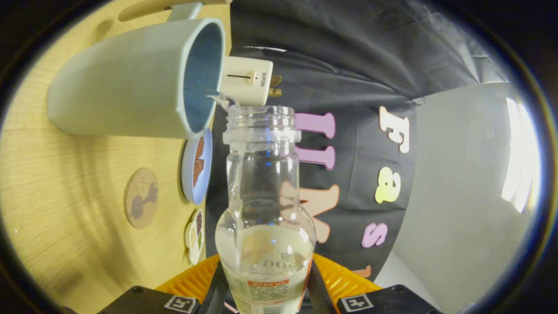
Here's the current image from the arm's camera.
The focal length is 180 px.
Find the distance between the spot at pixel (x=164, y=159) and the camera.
25.6 cm

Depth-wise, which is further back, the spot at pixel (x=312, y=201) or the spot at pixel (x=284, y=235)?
The spot at pixel (x=312, y=201)

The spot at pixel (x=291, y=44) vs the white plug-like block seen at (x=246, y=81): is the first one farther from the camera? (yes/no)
Yes

